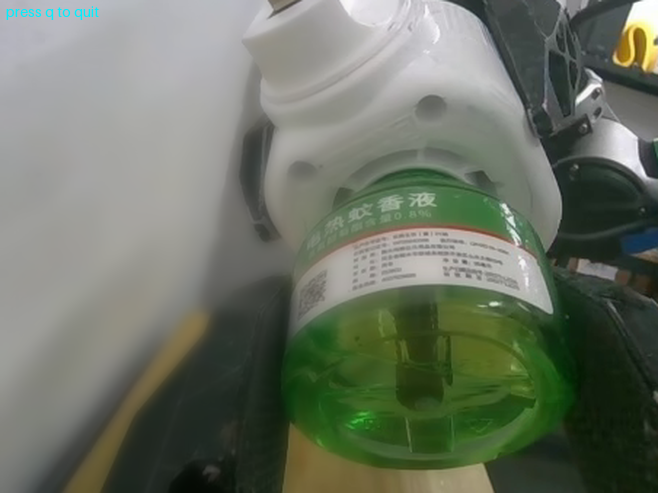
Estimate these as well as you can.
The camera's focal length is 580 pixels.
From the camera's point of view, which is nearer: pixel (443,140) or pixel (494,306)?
Pixel (494,306)
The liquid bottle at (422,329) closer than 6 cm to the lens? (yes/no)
No
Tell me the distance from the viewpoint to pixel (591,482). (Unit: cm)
7.2 cm
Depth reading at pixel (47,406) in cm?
36.9 cm
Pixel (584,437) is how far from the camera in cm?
7.4 cm
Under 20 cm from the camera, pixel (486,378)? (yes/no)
Yes
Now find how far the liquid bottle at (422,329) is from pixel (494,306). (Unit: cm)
1.0 cm
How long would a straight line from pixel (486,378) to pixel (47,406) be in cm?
35.7 cm
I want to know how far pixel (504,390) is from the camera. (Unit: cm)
8.3 cm
